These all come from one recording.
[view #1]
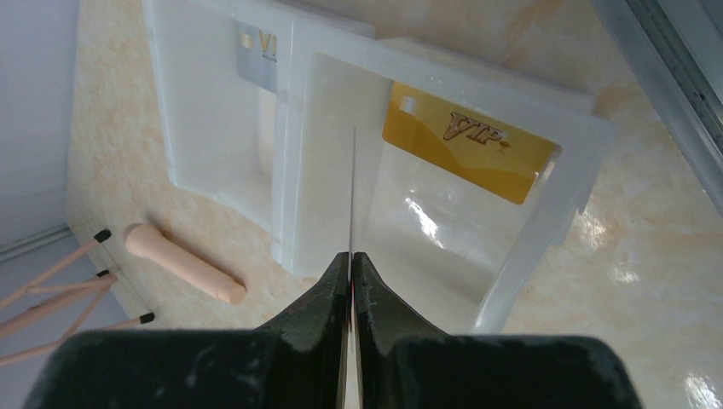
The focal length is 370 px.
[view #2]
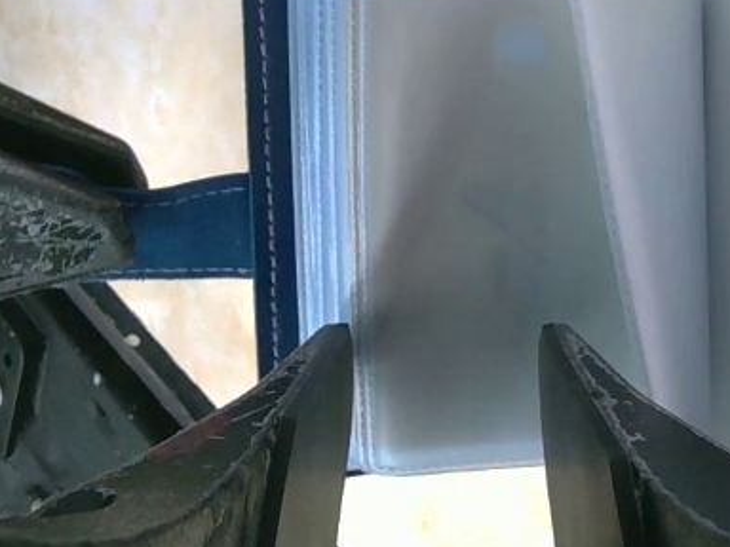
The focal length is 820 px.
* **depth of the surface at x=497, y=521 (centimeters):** 20.7
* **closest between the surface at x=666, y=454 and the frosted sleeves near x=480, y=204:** surface at x=666, y=454
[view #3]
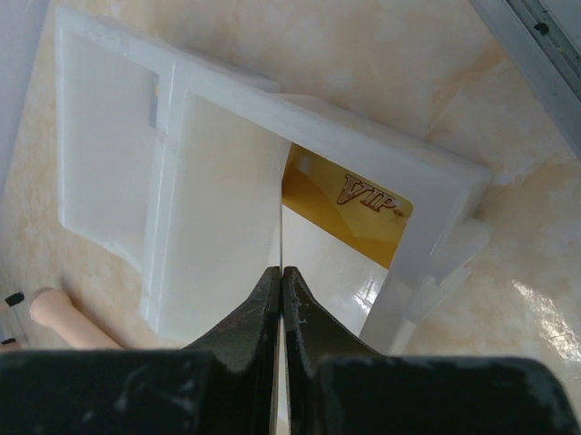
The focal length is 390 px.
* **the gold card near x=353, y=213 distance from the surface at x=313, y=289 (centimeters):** 6.9
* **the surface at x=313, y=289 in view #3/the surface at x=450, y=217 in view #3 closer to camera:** surface at x=450, y=217 in view #3
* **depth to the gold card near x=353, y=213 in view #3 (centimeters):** 18.3
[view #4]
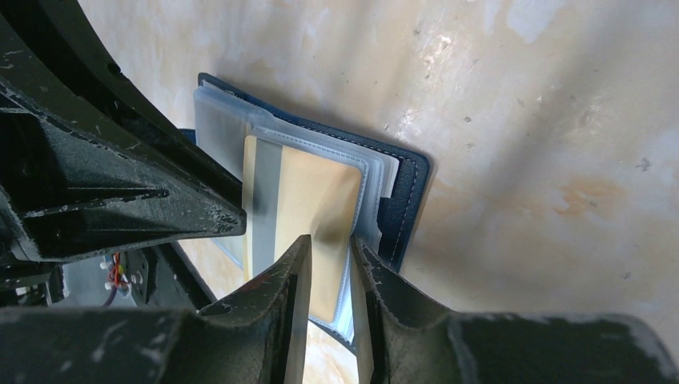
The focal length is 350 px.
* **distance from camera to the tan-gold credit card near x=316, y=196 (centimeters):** 14.8
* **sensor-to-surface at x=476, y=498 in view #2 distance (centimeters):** 21.1
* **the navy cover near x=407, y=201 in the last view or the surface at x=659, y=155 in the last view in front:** surface at x=659, y=155 in the last view
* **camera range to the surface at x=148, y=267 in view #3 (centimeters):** 20.2
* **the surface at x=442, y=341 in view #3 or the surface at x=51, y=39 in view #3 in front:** surface at x=442, y=341 in view #3
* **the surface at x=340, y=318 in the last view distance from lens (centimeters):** 16.6
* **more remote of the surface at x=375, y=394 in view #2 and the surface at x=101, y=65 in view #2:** surface at x=101, y=65 in view #2
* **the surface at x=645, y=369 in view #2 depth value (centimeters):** 14.5
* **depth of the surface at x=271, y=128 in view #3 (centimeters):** 12.9
